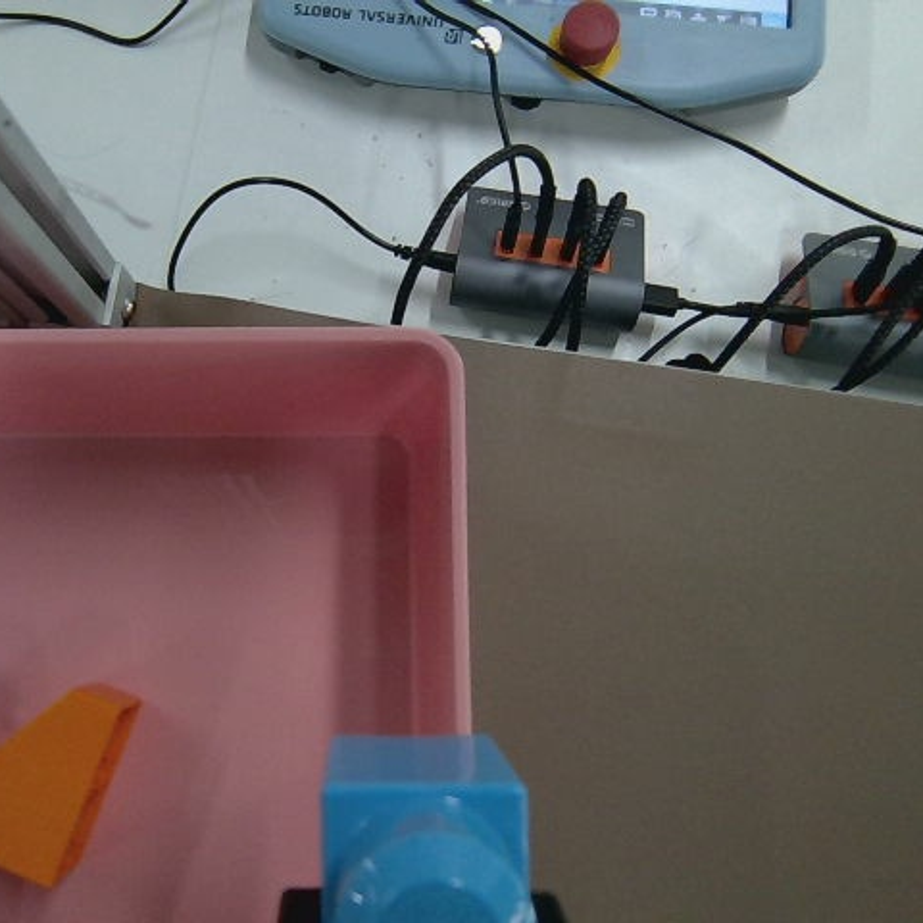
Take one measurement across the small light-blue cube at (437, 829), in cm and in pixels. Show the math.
True size ≈ 3.1 cm
Opposite edges: (324, 829), (525, 829)
Size in the image = 525 - 324 = 201 px
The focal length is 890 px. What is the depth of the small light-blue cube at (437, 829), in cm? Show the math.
Depth = focal length · true size / size in the image = 890 · 3.1 / 201 = 13.7 cm
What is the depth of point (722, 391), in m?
0.356
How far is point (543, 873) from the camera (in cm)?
32.4
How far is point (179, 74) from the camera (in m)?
0.509
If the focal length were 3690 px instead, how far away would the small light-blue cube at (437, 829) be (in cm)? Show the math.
Depth = focal length · true size / size in the image = 3690 · 3.1 / 201 = 56.9 cm
